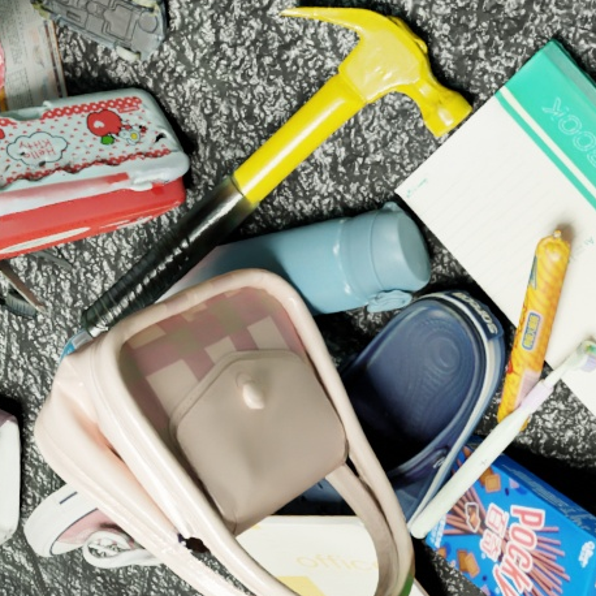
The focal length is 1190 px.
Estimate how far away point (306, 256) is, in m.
0.80
